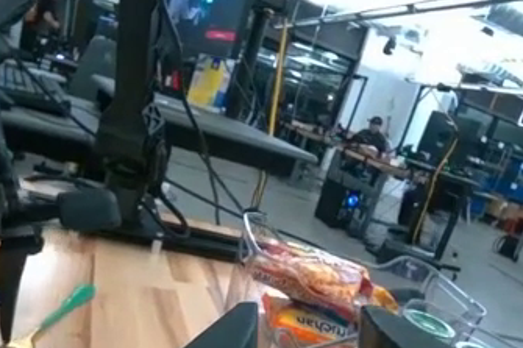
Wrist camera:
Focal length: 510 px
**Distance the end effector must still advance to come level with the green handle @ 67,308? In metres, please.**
The forward offset of the green handle @ 67,308 from the gripper's fingertips along the approach axis is 0.290 metres.

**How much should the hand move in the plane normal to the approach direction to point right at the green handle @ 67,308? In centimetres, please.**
In the end effector's frame, pointing the fingers straight at the green handle @ 67,308 calls for a shift of 18.4 centimetres to the left and 15.7 centimetres down.

